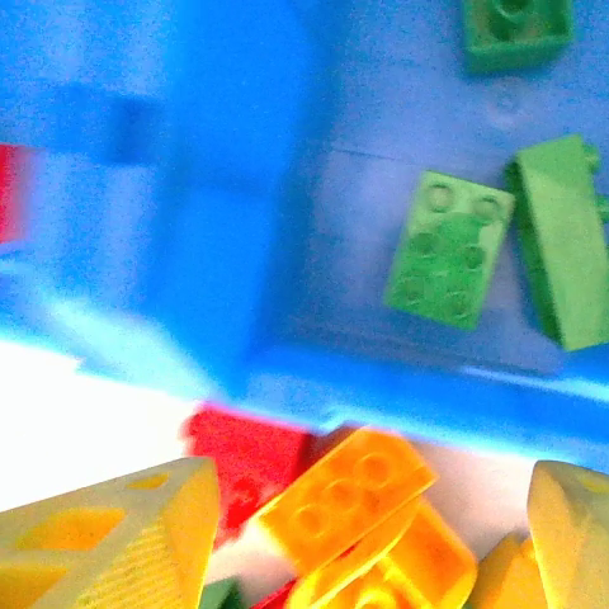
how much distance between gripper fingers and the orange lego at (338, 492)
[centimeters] About 10 centimeters from the orange lego at (338, 492).
